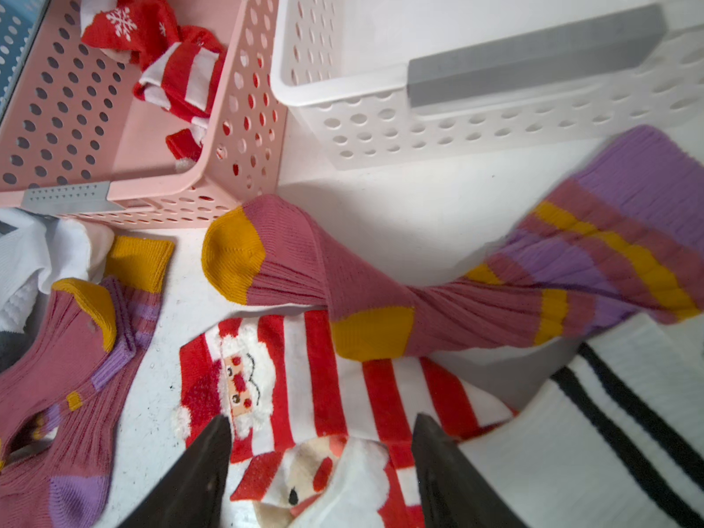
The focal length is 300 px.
- Where would you grab the pink basket located at column 81, row 134, its left or right side, to pull it in toward the middle of the image?
- right
- Suppose a robot drags the pink basket located at column 81, row 134 a little to the left. Relative to the image, is that toward the centre or away from the centre?
- away from the centre
